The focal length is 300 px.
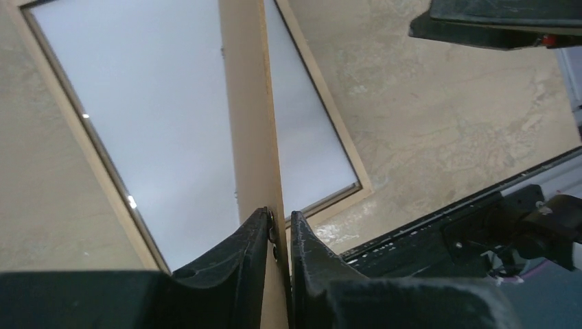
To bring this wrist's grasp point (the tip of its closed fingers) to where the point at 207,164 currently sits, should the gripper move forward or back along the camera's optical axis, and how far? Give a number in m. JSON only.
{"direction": "forward", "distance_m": 0.273}

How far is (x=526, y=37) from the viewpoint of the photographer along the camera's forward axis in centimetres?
21.2

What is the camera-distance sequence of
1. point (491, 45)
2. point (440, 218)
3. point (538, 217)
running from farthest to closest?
point (440, 218) > point (538, 217) > point (491, 45)

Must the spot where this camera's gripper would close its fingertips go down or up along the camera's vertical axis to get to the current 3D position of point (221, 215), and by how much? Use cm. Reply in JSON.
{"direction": "down", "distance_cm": 4.5}

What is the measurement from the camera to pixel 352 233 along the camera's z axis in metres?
0.458

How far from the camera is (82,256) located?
395mm

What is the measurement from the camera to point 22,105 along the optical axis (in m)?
0.382

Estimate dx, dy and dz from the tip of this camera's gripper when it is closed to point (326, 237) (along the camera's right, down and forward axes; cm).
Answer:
(5.5, 8.3, 30.3)

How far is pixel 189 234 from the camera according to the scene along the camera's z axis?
41.7 cm

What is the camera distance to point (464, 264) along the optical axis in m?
0.489

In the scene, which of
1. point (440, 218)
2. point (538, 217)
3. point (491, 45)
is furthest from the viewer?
point (440, 218)

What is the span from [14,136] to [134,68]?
0.175 meters

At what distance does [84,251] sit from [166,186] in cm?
13.8

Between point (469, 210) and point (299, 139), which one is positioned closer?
point (299, 139)

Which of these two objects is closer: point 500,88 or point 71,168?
point 71,168

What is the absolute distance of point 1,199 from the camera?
1.245 feet

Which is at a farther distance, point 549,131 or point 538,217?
point 549,131

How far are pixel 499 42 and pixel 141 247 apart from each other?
0.460 metres

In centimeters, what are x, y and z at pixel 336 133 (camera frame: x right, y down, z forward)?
(6.3, -5.2, 45.2)

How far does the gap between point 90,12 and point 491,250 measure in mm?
710

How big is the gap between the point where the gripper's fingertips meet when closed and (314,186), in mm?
301

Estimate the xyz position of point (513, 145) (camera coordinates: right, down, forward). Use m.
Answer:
(0.377, -0.037, 0.506)

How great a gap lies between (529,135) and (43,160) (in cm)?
75.7

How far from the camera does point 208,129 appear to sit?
1.380 feet

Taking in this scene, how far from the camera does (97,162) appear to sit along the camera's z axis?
0.396 metres

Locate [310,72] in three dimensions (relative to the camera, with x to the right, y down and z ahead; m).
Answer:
(0.022, -0.142, 0.439)

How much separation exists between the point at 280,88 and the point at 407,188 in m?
0.254
